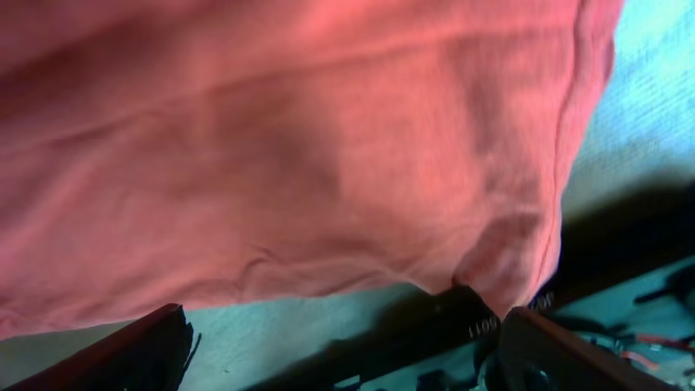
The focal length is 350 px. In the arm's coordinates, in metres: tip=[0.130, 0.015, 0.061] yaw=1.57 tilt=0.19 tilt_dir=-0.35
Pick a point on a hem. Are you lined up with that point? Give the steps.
Hem: at (326, 285)
Where the gripper would land: (356, 176)
Error right in the picture ≈ -0.016 m
Error up in the picture ≈ -0.072 m
Picture right, in the arm's axes = (cos(yaw), sin(yaw)) = (cos(1.57), sin(1.57)) = (0.001, 1.000)
Picture up, in the arm's axes = (-sin(yaw), cos(yaw)) = (-1.000, 0.001)
Move = error right × picture right + error up × picture up = -0.016 × (0.001, 1.000) + (-0.072) × (-1.000, 0.001) = (0.072, -0.016) m
New position = tip + move = (0.130, 0.015) + (0.072, -0.016) = (0.202, -0.001) m
Length of the move = √(0.072² + (-0.016)²) = 0.074 m
Lined up (within 0.02 m)? 0.074 ≥ 0.02, so no
